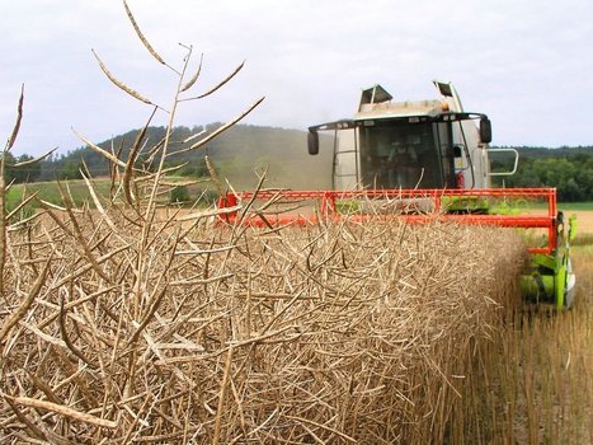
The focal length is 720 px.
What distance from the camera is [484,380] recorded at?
4.62 m

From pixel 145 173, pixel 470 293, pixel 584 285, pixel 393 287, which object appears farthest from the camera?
pixel 584 285

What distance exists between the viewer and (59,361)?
1.11 metres

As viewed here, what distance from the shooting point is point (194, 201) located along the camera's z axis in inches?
78.4

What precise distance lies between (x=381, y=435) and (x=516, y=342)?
4.12 m

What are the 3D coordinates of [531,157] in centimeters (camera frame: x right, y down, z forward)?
(1570, -437, 4803)

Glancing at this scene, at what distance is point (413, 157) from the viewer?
373 inches

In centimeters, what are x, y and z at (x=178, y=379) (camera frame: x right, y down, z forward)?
(-19, 25, 113)

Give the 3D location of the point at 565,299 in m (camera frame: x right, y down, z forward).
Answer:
(2.92, 0.83, 7.79)

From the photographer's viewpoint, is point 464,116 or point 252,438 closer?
point 252,438

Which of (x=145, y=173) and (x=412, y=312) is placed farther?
(x=412, y=312)

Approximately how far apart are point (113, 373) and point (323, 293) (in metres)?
0.70

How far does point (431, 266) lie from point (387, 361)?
0.98m

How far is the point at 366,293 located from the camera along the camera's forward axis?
2190 millimetres

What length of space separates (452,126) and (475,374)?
5.81 meters

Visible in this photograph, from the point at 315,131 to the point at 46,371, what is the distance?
8.23m

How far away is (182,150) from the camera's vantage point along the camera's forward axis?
4.05ft

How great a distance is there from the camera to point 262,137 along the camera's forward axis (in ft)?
31.2

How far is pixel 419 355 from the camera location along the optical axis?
2.35 m

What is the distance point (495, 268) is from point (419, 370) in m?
2.85

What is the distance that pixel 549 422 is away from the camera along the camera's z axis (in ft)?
14.3

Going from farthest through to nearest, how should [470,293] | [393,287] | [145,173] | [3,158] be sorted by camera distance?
[470,293] > [393,287] > [145,173] > [3,158]

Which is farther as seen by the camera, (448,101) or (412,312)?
(448,101)
